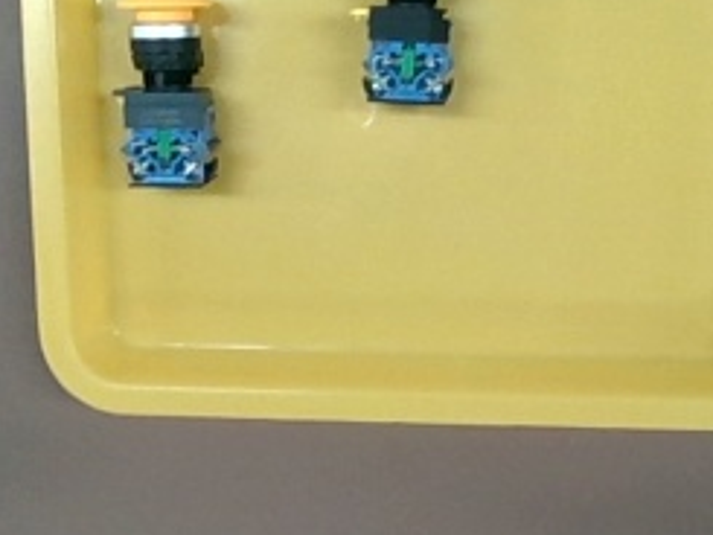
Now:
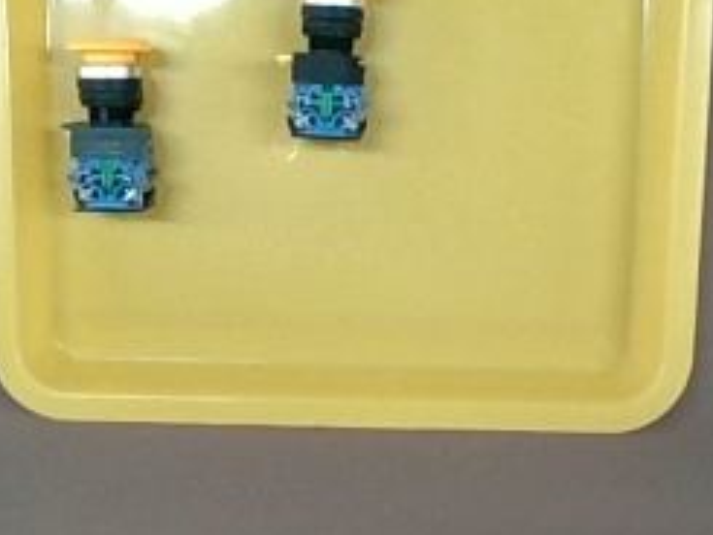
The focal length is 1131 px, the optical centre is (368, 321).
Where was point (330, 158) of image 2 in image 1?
[411, 124]
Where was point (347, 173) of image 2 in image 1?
[430, 140]
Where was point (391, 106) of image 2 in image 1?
[480, 64]
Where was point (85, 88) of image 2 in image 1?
[139, 50]
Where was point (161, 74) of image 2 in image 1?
[223, 31]
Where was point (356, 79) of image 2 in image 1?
[441, 36]
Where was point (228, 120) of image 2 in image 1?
[297, 82]
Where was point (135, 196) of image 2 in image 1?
[195, 169]
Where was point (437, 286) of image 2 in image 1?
[531, 266]
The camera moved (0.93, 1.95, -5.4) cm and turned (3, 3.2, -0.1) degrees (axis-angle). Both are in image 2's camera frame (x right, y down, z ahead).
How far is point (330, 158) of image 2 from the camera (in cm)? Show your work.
Same point in image 1: (411, 124)
Lens distortion: small
Corrected for the turn = (411, 124) rotated by (-3, -3.2, 0.1) degrees = (348, 185)
Parallax in y = 185 - 158 = 27 px
Pixels from centre = 185 - 321 = -136 px
Depth = (focal length * move down - pixels from centre * move ahead) / parallax = (1131 * 1.95 - (-136) * (-5.4)) / 27 = (2205.45 - 734.4) / 27 = 1471.05 / 27 = 54.5 cm
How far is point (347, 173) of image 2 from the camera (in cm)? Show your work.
Same point in image 1: (430, 140)
Lens distortion: small
Corrected for the turn = (430, 140) rotated by (-3, -3.2, 0.1) degrees = (367, 201)
Parallax in y = 201 - 173 = 28 px
Pixels from centre = 201 - 321 = -120 px
Depth = (focal length * move down - pixels from centre * move ahead) / parallax = (1131 * 1.95 - (-120) * (-5.4)) / 28 = (2205.45 - 648) / 28 = 1557.45 / 28 = 55.6 cm
